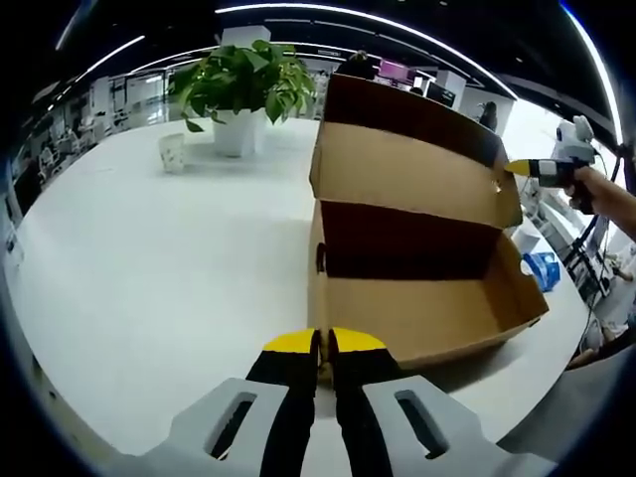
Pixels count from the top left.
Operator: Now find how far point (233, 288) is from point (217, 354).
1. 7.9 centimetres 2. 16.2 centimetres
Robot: 1
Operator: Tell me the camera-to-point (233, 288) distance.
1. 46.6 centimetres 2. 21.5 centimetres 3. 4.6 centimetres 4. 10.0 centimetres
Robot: 2
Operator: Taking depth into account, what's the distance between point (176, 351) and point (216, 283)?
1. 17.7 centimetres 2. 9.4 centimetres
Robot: 2
